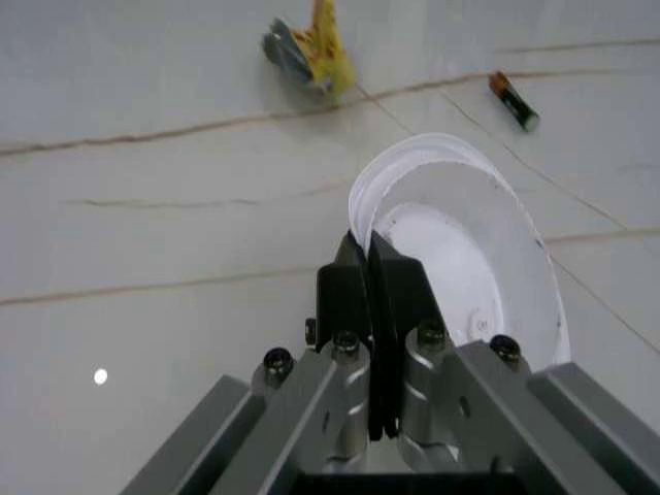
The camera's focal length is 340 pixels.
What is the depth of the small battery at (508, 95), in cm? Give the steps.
Physical size ≈ 4.5 cm
Edge pixels: (491, 74), (533, 125)
Size in pixels = √((533 - 491)² + (125 - 74)²) = 66 px
Depth = focal length × physical size / size in pixels = 340 × 4.5 / 66 = 23.2 cm
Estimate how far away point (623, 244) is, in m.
0.168
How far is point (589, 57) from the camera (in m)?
0.262
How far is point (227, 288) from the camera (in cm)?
16.3
